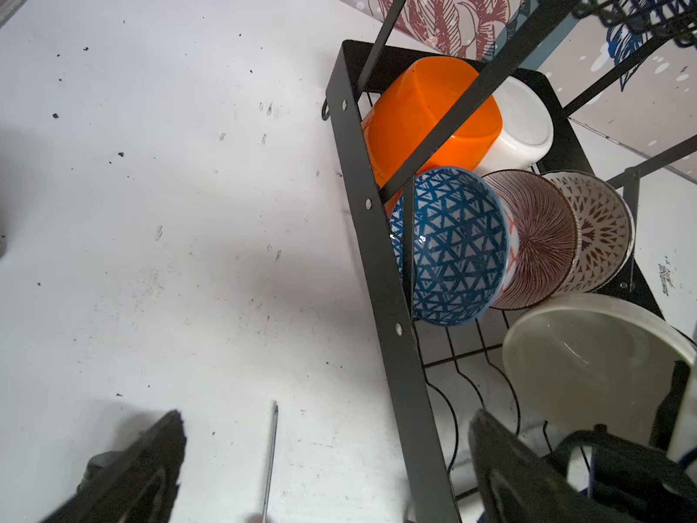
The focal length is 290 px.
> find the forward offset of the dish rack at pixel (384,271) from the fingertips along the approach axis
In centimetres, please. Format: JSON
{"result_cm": 13.4}
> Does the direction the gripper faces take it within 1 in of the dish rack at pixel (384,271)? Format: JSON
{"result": false}
